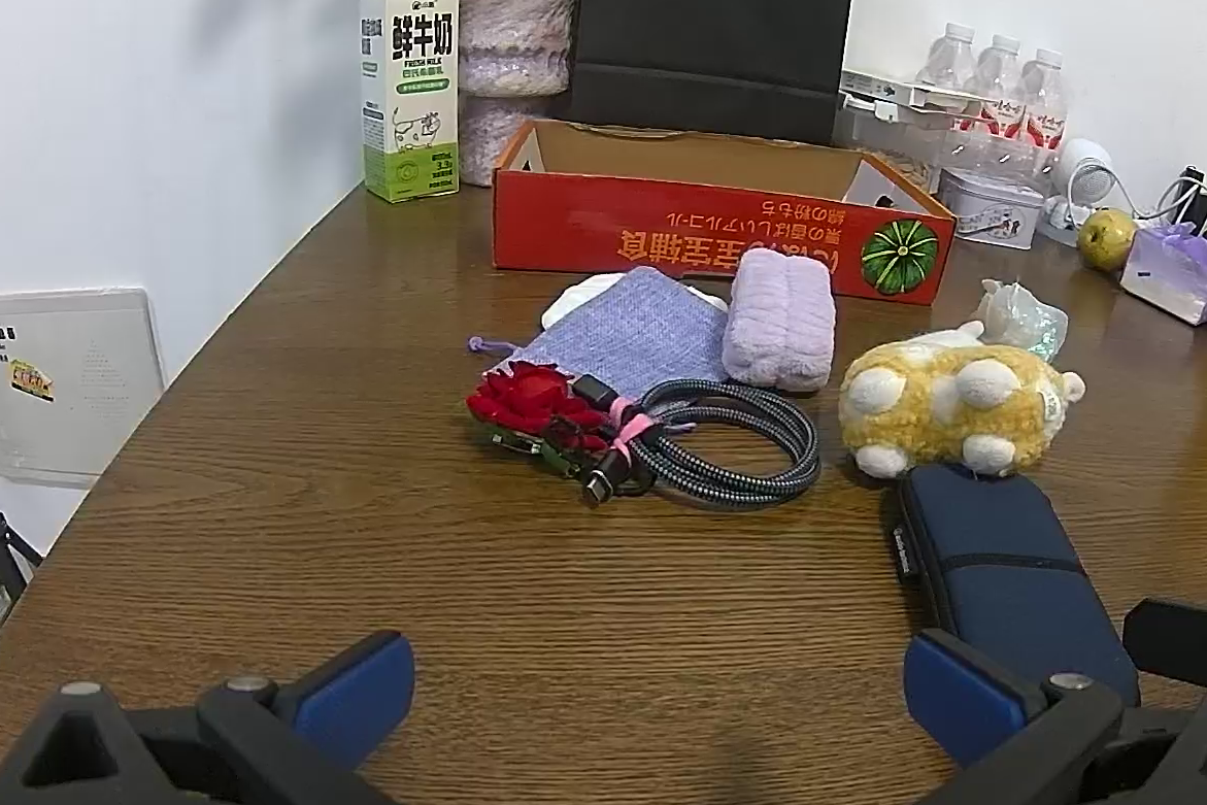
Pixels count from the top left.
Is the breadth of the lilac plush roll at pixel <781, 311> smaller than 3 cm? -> No
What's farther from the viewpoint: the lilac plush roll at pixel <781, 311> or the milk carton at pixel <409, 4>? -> milk carton
